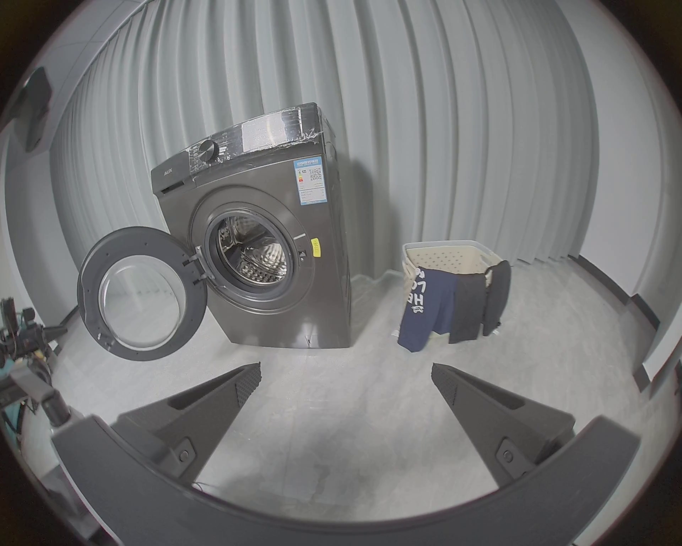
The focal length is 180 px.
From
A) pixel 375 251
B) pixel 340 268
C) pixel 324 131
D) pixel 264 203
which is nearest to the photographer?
pixel 324 131

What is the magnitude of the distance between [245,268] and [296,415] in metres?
0.609

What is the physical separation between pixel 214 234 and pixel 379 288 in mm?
895

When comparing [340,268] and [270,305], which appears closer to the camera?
[340,268]

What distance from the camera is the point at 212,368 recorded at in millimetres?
701

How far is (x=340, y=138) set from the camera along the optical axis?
794 millimetres

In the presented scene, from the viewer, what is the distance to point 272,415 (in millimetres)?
534

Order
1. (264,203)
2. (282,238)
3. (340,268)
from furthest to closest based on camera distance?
(340,268) → (282,238) → (264,203)

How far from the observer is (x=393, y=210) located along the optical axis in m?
1.019

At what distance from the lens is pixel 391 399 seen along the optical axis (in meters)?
0.554

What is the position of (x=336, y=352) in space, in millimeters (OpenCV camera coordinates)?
(-24, 340, 756)

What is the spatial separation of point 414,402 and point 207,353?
0.970 m

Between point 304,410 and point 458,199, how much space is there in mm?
1289

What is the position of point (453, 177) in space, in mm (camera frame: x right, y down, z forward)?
(597, -511, 834)

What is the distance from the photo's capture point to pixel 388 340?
78.1 centimetres

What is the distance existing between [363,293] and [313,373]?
545 mm

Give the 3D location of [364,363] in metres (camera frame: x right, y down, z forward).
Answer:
(0.091, 0.362, 0.695)

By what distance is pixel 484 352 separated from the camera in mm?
630

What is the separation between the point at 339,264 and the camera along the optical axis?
1.792ft

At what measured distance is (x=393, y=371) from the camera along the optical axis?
2.126 feet

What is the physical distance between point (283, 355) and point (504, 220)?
1567 millimetres

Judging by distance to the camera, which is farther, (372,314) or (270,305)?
(372,314)

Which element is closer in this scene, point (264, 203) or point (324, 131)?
point (324, 131)
